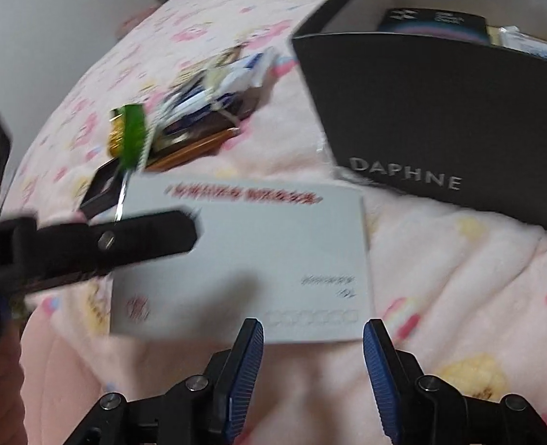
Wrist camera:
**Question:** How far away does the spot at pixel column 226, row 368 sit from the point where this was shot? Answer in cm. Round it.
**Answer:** 9 centimetres, roughly.

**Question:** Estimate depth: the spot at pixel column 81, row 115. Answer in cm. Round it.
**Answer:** Close to 51 centimetres.

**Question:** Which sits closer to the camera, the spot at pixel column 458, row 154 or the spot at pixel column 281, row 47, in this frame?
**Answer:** Should be the spot at pixel column 458, row 154.

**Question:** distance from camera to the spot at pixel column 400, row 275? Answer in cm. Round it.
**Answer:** 15 centimetres.

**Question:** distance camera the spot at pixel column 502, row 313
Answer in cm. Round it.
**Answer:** 11 centimetres from the camera.

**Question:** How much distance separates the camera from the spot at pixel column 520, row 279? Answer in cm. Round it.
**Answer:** Maybe 12 centimetres.

